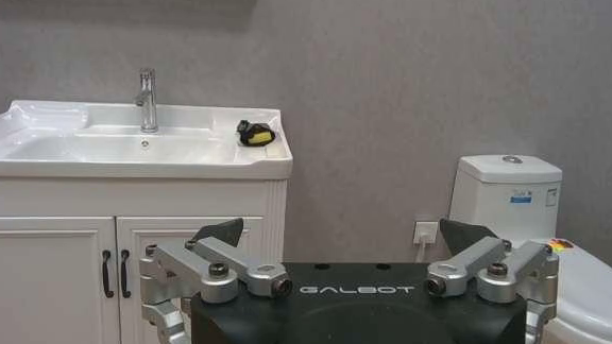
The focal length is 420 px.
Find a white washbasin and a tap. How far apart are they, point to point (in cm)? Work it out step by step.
White washbasin: at (75, 139), depth ≈ 119.1 cm
Tap: at (143, 101), depth ≈ 123.3 cm
Gap across the image ≈ 21.3 cm
Depth gap = 123.3 − 119.1 = 4.2 cm
Distance = √(gap across the image² + depth gap²) = √(21.3² + 4.2²) = 21.7 cm
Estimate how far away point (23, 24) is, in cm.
121.2
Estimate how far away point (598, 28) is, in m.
1.548
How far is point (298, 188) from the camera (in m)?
1.480
